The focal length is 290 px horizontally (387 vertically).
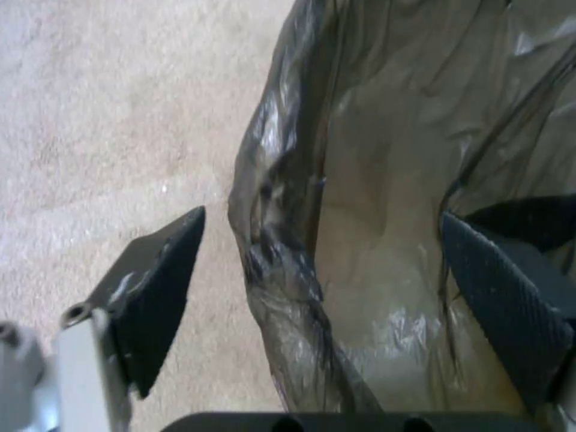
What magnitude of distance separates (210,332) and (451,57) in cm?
28.3

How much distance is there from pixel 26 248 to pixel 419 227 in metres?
0.421

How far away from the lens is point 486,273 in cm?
9.2

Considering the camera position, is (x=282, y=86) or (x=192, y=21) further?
(x=192, y=21)

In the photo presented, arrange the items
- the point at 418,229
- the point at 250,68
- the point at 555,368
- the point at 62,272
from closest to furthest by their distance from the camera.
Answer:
1. the point at 555,368
2. the point at 418,229
3. the point at 62,272
4. the point at 250,68

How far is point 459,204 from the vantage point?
0.831 ft

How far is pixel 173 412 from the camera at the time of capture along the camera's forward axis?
0.286 metres

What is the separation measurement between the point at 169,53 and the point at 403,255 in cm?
41.3

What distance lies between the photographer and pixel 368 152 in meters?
0.224

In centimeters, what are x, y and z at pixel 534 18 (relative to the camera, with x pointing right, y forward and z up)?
(14.2, 16.8, 8.7)

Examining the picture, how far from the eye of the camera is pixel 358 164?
22.8cm

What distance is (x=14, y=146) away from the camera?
1.235 feet

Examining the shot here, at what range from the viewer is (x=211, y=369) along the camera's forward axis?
301 millimetres

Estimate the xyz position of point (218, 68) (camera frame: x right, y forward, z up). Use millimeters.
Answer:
(-107, 459, 177)

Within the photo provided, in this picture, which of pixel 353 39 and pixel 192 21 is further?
pixel 192 21

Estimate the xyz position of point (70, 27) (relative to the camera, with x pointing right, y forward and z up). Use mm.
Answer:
(-345, 464, 229)

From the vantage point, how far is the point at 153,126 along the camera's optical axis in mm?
408

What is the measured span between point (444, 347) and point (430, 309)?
0.116 ft

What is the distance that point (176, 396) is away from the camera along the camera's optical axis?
0.290 m

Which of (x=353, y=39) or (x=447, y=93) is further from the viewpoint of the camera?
(x=447, y=93)

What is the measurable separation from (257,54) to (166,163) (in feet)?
0.669

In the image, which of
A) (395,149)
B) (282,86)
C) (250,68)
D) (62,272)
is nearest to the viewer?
(282,86)

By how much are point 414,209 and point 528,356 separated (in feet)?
0.630
